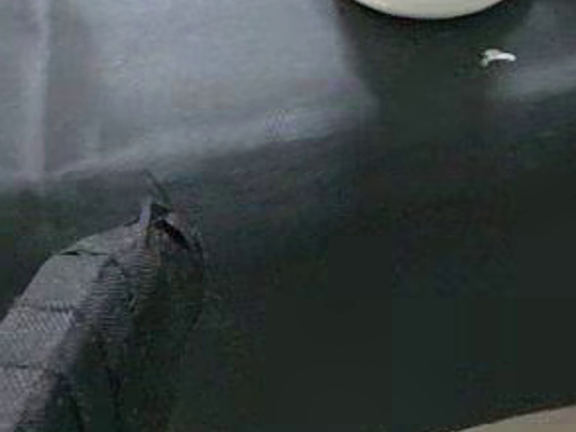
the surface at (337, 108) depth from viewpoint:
17.8 cm
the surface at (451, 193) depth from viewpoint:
17.9 cm
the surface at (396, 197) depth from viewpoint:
17.9 cm
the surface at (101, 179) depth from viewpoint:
17.4 cm
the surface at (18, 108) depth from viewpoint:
18.8 cm
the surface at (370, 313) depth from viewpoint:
19.5 cm
